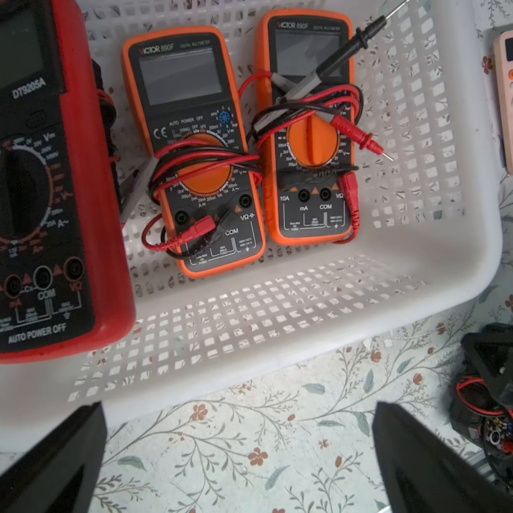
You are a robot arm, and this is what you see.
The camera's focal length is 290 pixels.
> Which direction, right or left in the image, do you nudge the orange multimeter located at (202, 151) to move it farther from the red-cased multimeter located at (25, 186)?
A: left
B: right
B
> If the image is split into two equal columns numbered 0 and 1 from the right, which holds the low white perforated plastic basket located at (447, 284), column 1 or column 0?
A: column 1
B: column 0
B
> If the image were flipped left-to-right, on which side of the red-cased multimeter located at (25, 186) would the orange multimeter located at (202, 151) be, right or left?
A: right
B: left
B
